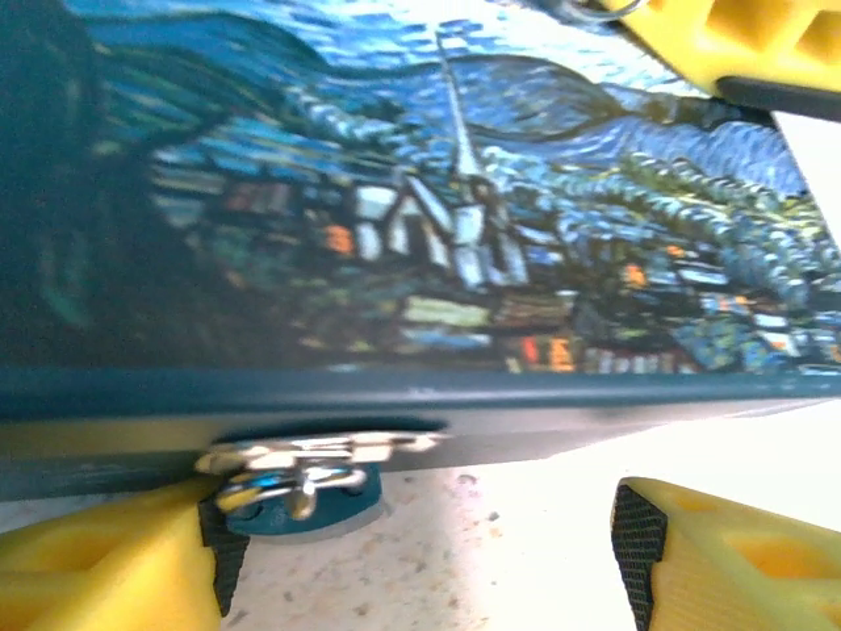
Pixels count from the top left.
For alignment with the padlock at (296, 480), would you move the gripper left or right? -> That's left.
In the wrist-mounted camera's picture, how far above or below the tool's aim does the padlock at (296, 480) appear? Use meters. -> 0.019 m up in the wrist view.
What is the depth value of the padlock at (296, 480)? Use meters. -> The camera is 0.073 m from the padlock at (296, 480).
